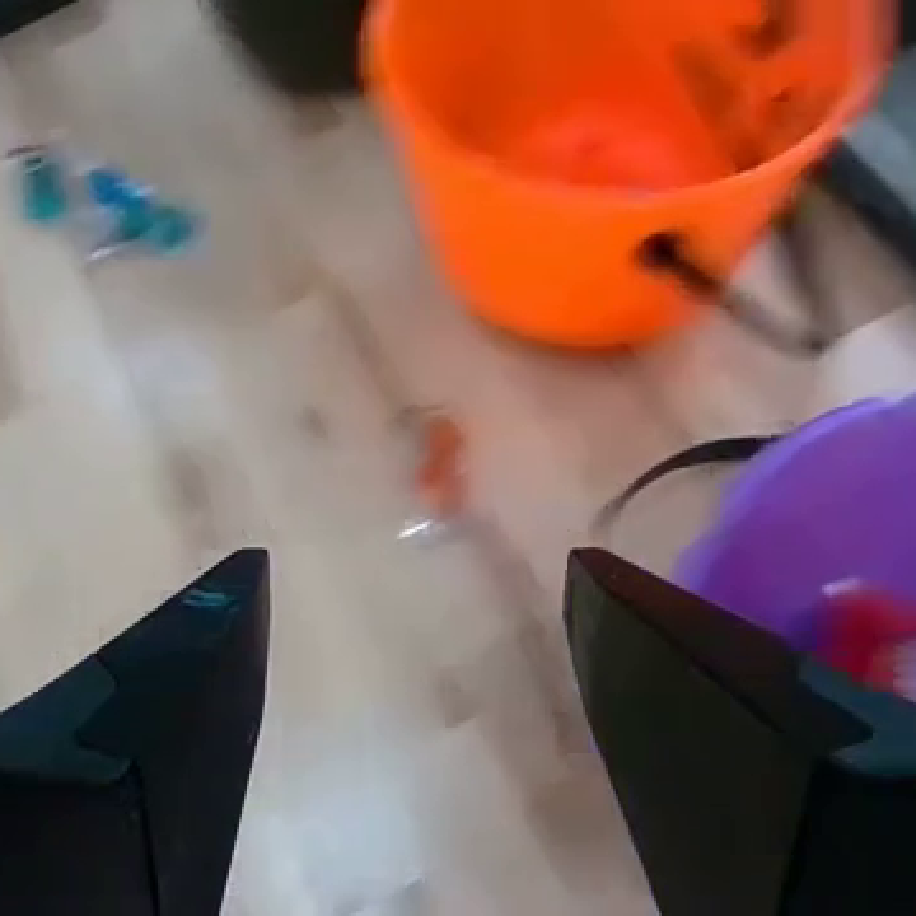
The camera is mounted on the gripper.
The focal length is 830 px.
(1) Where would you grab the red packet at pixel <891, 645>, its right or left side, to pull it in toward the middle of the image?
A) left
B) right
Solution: A) left
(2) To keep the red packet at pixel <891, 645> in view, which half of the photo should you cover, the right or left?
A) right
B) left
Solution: B) left
